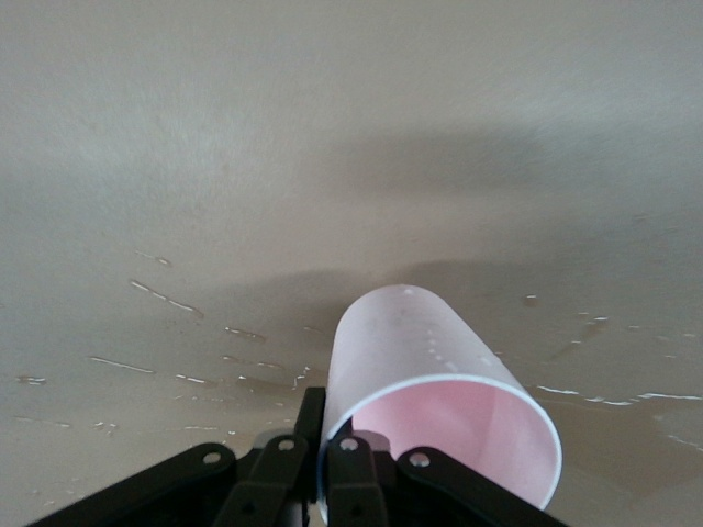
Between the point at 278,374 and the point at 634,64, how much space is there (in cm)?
25.7

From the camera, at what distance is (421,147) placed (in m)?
0.224

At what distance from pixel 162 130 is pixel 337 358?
15.2 cm

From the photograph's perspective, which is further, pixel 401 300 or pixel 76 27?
pixel 76 27

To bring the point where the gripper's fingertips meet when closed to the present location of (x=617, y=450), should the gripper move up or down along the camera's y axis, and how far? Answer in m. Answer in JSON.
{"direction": "down", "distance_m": 0.058}

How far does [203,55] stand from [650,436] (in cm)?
35.1

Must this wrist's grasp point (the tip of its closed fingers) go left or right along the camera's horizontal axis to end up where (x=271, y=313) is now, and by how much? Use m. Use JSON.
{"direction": "left", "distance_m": 0.038}

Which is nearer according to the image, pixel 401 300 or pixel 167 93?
pixel 401 300

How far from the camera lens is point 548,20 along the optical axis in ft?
0.688

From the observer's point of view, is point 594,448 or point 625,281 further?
point 594,448

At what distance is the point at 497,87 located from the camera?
0.217m

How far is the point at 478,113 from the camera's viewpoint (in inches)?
8.69

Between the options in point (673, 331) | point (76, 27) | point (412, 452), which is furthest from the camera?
point (673, 331)

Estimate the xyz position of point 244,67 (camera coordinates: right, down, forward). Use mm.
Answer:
(-55, -100, 212)

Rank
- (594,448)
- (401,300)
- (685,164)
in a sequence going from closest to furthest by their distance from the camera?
(401,300) < (685,164) < (594,448)

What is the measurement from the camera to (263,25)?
0.207 metres

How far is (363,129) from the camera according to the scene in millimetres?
221

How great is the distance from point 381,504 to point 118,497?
0.059 meters

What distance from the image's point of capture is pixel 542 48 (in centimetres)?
21.3

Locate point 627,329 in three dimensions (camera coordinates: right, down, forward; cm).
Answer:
(16.5, 3.7, 25.5)

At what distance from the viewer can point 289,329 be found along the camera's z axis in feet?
0.820

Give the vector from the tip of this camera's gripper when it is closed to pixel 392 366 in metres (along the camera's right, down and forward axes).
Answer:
(0.021, -0.034, -0.040)

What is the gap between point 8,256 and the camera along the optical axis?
0.234 m

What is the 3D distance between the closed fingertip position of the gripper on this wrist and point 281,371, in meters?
0.099

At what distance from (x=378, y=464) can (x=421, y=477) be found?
0.016 meters

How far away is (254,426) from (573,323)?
20.6 centimetres

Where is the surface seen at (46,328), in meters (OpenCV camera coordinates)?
(-0.180, 0.035, 0.246)
